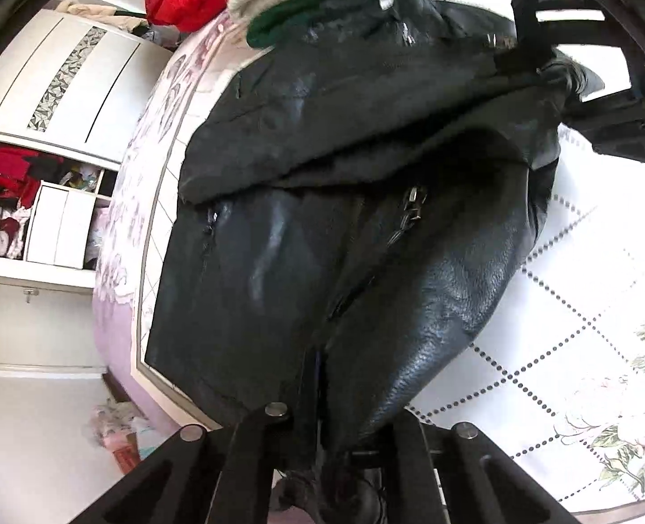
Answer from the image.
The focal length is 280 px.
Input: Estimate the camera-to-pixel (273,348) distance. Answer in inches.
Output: Roughly 8.1in.
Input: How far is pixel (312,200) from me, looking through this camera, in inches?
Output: Estimated at 8.2in.
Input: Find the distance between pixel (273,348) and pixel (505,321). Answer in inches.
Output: Approximately 6.7in.
